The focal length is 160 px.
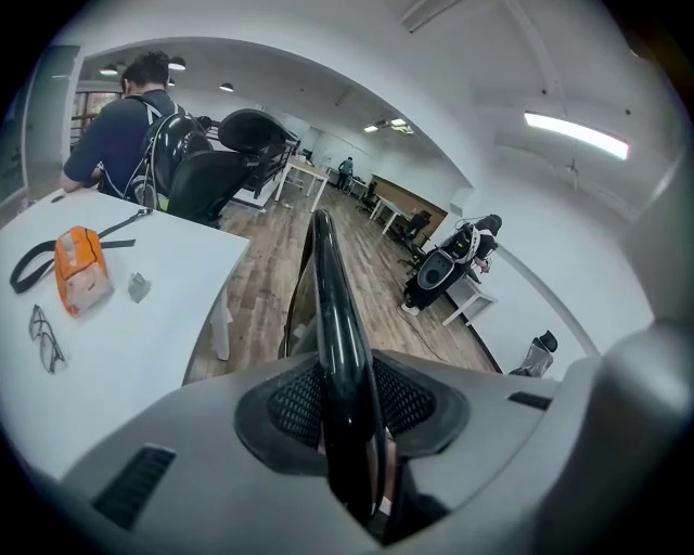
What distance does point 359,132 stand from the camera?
4.726 m

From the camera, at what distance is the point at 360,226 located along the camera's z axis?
3943 mm

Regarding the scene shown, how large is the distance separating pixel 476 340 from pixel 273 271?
332.8 cm

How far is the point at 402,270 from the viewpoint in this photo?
301.1 centimetres

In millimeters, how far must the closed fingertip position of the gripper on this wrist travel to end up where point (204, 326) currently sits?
264

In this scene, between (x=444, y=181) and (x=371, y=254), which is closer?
(x=371, y=254)

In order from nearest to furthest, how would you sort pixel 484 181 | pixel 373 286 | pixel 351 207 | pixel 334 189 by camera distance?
pixel 373 286 → pixel 484 181 → pixel 351 207 → pixel 334 189

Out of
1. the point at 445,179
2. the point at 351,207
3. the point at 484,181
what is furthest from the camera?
the point at 351,207

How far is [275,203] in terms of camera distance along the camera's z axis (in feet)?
8.595

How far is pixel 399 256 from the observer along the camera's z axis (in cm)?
355.7

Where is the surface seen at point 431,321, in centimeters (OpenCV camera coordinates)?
(118.4, 69.7, 211.0)

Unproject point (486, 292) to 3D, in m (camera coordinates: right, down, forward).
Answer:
(2.042, 0.293, 1.966)

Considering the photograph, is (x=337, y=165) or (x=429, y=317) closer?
(x=429, y=317)

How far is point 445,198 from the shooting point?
3465mm

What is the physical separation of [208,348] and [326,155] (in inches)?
251.87

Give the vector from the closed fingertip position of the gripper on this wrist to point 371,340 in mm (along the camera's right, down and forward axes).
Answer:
(206, 559, 1269)

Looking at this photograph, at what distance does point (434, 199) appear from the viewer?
147.10 inches

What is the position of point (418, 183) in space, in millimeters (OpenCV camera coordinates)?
(2095, -2631, 4276)

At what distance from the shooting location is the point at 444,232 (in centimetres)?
332.1

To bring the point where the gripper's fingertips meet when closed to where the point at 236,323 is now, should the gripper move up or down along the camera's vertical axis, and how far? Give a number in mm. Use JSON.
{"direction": "down", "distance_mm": 283}

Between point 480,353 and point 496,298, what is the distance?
0.948 m

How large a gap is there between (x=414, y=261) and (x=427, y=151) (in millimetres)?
3631

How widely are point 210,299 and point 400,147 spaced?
6986 mm

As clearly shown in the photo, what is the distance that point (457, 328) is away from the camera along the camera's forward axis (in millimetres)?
2300

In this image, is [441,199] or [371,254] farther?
[441,199]

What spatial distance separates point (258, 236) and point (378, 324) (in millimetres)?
1624

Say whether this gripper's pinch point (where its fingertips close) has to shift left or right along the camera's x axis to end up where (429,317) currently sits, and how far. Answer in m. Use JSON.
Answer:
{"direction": "right", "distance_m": 1.196}
